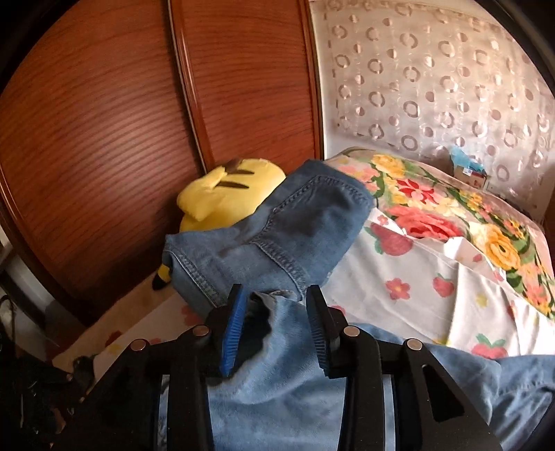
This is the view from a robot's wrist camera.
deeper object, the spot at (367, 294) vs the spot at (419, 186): The spot at (419, 186)
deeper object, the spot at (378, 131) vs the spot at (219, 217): The spot at (378, 131)
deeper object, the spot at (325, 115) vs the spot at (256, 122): The spot at (325, 115)
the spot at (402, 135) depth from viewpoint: 56 in
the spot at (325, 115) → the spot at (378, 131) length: 22 in
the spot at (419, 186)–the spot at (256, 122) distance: 32 in
